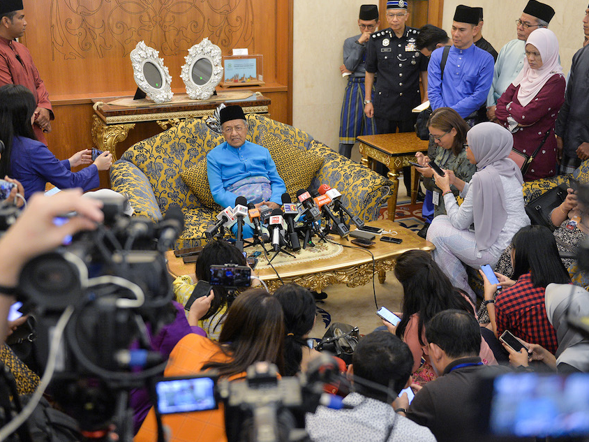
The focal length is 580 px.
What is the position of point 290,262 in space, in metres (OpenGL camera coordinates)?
(-0.02, -0.22, -3.08)

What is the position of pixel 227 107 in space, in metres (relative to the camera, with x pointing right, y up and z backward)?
(-0.44, 0.75, -3.83)

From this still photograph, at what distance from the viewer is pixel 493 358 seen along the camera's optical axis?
2.13 m

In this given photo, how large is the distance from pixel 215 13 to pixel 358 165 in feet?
7.24

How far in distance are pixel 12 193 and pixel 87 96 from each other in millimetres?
3269

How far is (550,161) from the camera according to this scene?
401cm

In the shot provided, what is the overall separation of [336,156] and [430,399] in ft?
9.44

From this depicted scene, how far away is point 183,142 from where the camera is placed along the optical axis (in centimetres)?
411

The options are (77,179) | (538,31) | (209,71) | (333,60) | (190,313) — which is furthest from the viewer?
(333,60)

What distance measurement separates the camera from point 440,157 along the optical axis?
3.92 meters

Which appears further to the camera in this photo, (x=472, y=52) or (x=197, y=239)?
(x=472, y=52)

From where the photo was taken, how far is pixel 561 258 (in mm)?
2684

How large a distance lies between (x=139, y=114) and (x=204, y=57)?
0.71m

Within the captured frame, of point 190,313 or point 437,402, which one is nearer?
point 437,402

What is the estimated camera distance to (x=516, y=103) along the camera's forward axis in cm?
406

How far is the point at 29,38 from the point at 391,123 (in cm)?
316

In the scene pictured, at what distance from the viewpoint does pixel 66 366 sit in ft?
2.62

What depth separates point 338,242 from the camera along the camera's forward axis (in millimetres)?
3322

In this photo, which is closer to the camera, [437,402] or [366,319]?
[437,402]

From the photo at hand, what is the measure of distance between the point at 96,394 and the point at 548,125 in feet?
12.6

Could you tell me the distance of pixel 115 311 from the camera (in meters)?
0.78

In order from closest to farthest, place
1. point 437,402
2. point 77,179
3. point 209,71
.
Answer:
point 437,402 → point 77,179 → point 209,71

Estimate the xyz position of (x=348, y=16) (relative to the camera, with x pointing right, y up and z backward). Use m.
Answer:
(0.53, 2.01, -5.71)
